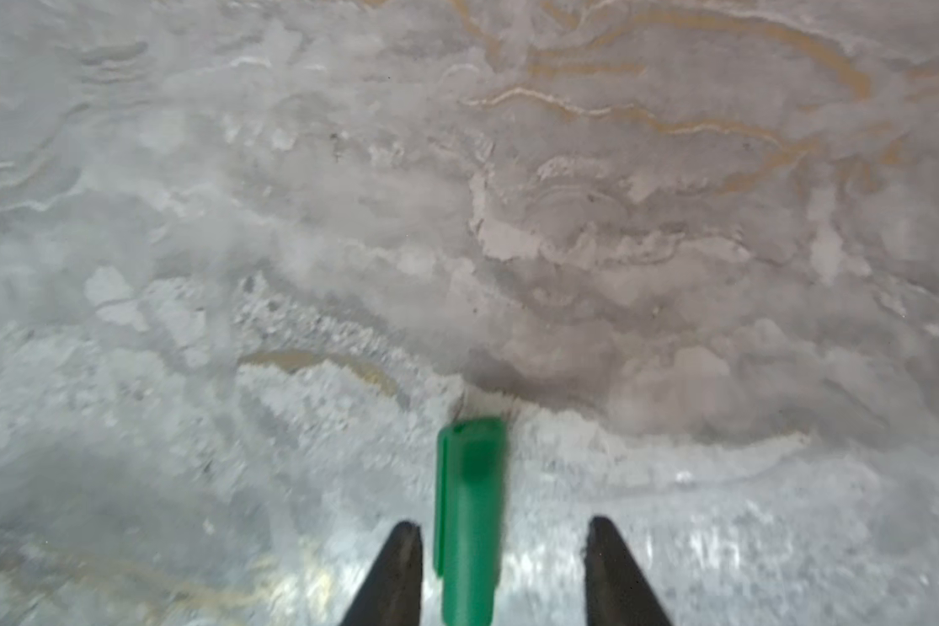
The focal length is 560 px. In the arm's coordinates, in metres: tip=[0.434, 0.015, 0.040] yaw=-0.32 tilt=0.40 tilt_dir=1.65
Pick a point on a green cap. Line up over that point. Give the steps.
Green cap: at (472, 521)
Where the gripper would land: (530, 477)
Offset right in the image ~ -0.011 m
Offset up in the image ~ -0.005 m
Image right, in the arm's axes = (cos(yaw), sin(yaw)) = (cos(-0.32), sin(-0.32)) = (0.949, -0.315)
Image up, in the arm's axes = (-sin(yaw), cos(yaw)) = (0.315, 0.949)
Move = offset right * image right + offset up * image up = -0.011 * (0.949, -0.315) + (-0.005) * (0.315, 0.949) = (-0.012, -0.001) m
Target = tip + move = (0.434, 0.015) + (-0.012, -0.001) = (0.422, 0.014) m
Length of the move = sqrt((-0.012)**2 + (-0.001)**2) = 0.012 m
Lined up before the move (within 0.02 m)? 0.012 < 0.02, so yes
